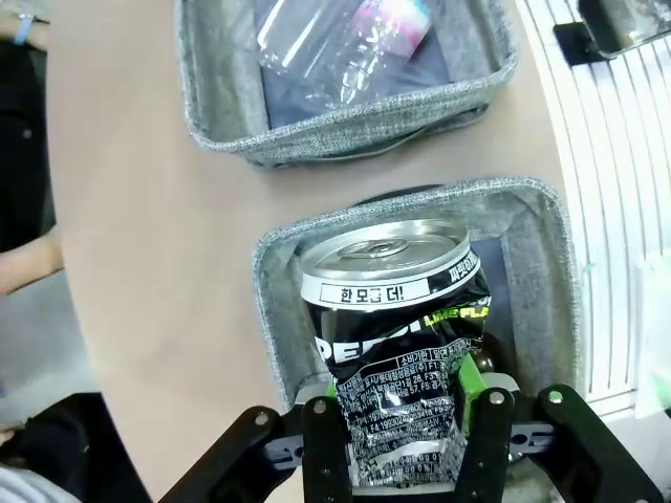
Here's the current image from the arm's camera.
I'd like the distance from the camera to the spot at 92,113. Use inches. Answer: 15.3
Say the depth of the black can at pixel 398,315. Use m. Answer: 0.099
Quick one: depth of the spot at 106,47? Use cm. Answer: 37.1
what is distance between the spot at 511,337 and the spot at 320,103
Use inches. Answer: 10.4
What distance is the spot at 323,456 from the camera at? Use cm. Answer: 8.8
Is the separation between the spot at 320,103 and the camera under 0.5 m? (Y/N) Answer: Y
